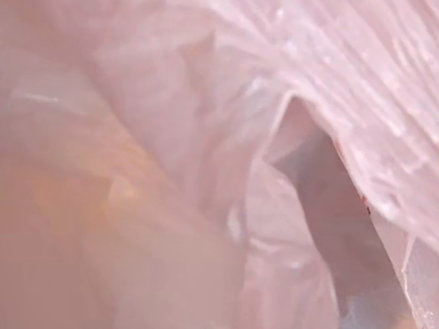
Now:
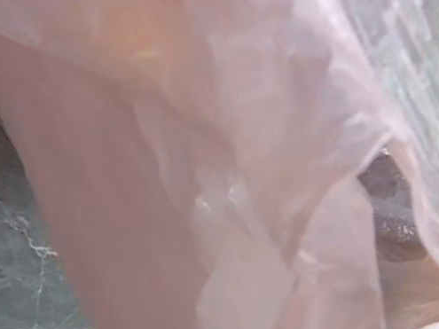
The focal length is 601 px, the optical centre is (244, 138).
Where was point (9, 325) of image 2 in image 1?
out of view
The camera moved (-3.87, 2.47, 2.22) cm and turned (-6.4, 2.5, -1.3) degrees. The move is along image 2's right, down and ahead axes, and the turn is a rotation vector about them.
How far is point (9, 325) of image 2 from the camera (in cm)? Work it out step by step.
Match in image 1: out of view, so can't triangulate
Depth ≈ 19.3 cm
